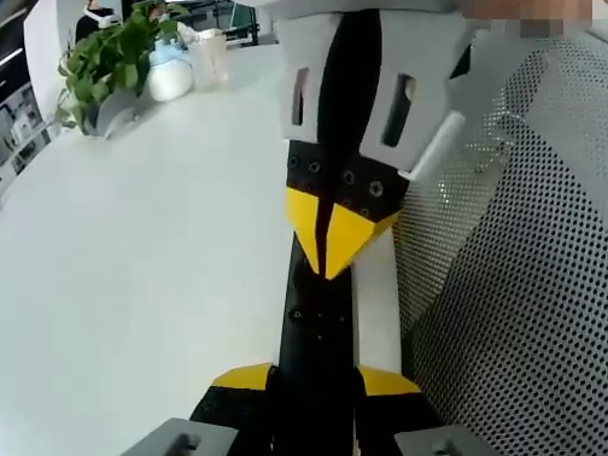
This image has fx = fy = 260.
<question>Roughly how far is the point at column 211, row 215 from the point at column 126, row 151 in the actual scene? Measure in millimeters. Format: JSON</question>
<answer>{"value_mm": 264}</answer>
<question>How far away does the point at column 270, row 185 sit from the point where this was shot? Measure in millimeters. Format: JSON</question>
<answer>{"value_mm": 244}</answer>
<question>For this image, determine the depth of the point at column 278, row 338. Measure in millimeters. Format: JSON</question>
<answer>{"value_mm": 149}</answer>
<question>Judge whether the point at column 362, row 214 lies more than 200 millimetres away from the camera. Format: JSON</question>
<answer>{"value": false}</answer>
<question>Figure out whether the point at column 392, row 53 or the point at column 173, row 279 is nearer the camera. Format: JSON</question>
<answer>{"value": "point at column 392, row 53"}</answer>
